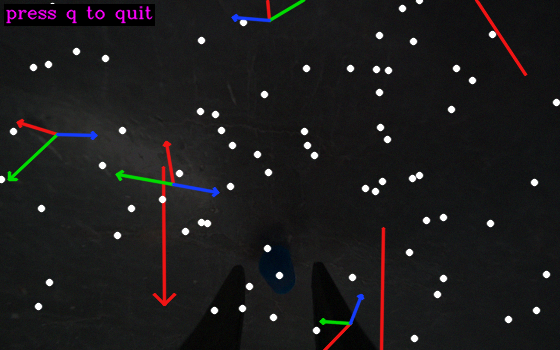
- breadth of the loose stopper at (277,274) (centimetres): 1.7
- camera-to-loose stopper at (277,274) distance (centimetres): 9.5
